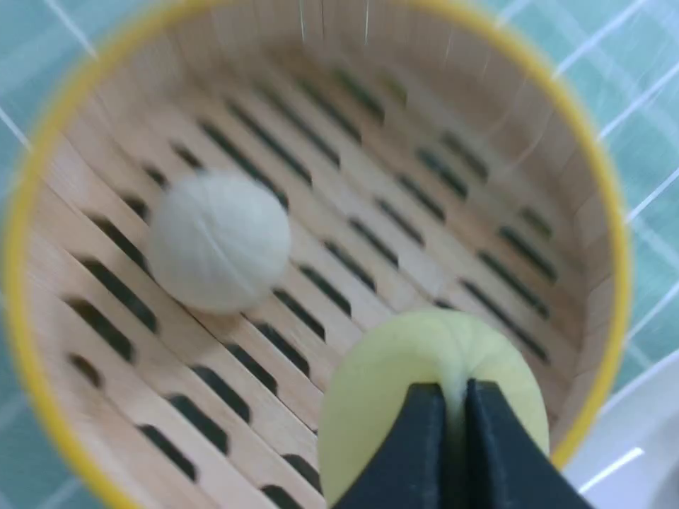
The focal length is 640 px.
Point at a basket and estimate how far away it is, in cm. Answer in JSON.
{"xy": [374, 103], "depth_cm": 28.8}
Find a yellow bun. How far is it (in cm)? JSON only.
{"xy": [434, 345], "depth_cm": 12.1}
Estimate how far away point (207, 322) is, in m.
0.258
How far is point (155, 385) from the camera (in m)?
0.251
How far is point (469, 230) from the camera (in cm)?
28.1
